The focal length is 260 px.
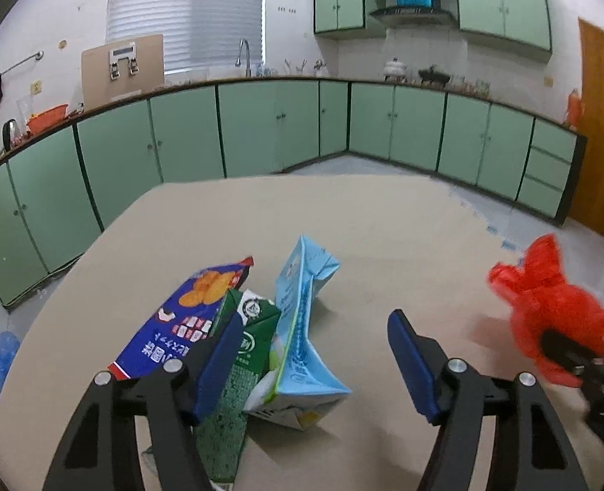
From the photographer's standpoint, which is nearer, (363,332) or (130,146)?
(363,332)

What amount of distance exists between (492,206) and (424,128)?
82.6cm

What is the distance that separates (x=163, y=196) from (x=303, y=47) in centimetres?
262.4

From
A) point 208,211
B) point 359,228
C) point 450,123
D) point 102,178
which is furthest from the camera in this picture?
point 450,123

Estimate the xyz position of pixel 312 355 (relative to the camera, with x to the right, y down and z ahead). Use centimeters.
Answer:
(0.4, 5.1, 11.4)

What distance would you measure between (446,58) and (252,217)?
8.738 feet

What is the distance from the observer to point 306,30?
2.067m

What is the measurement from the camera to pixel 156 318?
172 millimetres

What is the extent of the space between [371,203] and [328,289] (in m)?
0.176

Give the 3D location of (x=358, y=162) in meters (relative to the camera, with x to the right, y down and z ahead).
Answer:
(0.503, -0.754, 2.252)

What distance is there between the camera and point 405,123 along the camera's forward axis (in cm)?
191.4

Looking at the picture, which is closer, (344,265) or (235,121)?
(344,265)

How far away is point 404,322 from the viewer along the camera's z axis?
9.7cm

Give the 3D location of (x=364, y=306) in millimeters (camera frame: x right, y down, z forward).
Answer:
(48, 47, 194)

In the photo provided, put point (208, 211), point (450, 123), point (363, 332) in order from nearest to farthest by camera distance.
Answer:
point (363, 332)
point (208, 211)
point (450, 123)

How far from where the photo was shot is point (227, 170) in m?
1.632

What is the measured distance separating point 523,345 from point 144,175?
1.596 meters

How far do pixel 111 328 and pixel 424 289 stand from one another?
0.915ft

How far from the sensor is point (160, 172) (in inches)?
51.56

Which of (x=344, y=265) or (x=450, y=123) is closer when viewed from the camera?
(x=344, y=265)

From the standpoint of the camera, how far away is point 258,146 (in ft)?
5.617

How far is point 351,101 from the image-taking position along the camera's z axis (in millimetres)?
2168

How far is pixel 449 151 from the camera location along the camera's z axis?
1748 millimetres
